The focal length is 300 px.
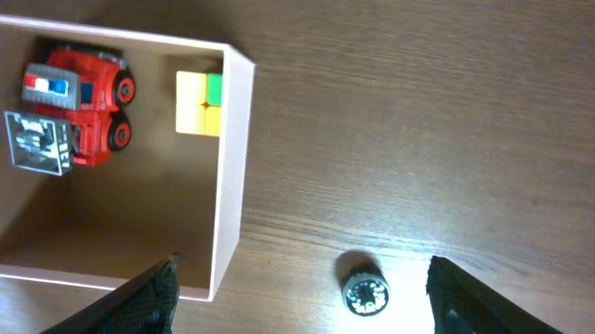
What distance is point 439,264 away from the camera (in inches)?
3.51

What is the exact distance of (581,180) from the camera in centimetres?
31.3

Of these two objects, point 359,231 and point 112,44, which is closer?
point 112,44

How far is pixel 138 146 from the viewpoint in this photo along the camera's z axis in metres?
0.308

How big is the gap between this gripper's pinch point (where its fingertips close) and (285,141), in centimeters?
22.1

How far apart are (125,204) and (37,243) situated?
0.255 feet

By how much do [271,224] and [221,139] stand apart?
0.147m

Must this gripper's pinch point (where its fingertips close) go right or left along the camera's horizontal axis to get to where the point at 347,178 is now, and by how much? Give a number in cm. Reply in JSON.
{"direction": "right", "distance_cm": 5.5}

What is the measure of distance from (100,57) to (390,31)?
10.32 inches

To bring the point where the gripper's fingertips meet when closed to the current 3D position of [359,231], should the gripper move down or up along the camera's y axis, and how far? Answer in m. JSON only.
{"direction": "down", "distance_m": 0.037}

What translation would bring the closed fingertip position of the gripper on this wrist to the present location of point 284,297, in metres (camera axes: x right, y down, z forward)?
(-0.012, 0.117, 0.252)

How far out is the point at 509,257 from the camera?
33.3 centimetres

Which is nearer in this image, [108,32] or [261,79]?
[108,32]

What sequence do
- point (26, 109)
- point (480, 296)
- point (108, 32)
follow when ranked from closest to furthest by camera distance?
point (480, 296) < point (108, 32) < point (26, 109)

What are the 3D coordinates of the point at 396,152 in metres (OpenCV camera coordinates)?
(0.104, -0.014, 0.309)

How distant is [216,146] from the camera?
30.8cm

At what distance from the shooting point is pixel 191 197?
1.045ft

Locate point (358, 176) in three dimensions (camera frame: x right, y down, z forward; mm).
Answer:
(66, 11, 315)

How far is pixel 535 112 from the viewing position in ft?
0.980

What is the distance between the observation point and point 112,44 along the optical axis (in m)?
0.255

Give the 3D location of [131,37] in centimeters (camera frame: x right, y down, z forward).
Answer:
(-10.9, -8.6, 20.1)

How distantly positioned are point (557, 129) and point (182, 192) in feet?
1.278

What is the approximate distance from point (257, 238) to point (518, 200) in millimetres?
282

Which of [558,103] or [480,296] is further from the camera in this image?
[558,103]

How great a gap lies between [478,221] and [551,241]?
8.7 cm

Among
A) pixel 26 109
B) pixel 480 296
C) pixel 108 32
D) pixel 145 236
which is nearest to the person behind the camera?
pixel 480 296

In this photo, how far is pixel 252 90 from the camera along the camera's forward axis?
0.973 feet
